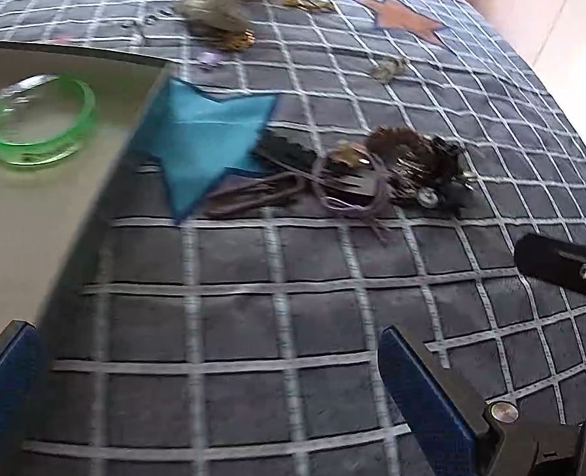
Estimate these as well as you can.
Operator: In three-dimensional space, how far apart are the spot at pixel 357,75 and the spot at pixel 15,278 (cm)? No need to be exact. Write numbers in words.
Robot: thirty centimetres
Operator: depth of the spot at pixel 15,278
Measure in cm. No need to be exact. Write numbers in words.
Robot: sixteen centimetres
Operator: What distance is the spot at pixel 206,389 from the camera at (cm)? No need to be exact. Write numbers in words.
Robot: seventeen centimetres
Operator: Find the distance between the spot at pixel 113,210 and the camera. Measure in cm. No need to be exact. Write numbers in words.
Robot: nineteen centimetres
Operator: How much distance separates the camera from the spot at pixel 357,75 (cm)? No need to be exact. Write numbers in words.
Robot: thirty-three centimetres
